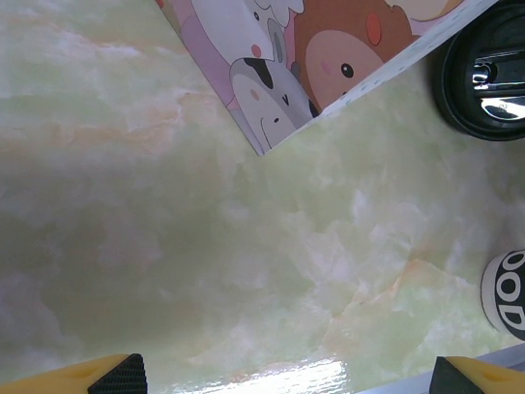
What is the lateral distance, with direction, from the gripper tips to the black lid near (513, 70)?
13.8 cm to the right
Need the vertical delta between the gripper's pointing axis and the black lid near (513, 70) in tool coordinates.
4.6 cm up
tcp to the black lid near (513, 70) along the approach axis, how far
18.5 cm
